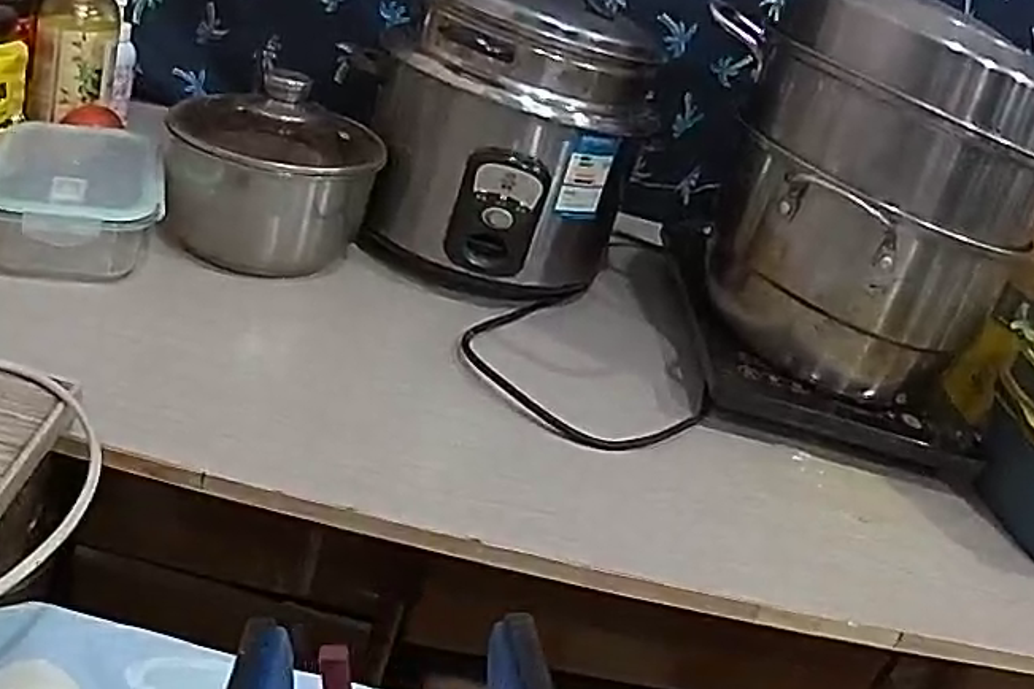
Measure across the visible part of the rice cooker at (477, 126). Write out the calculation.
Real size ≈ 22.8 cm
Opposite edges: (376, 109), (636, 154)
Size in the image = √((636 − 376)² + (154 − 109)²) = 264 px
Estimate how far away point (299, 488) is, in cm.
58.4
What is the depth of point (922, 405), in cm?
78.5
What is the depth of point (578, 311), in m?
0.884
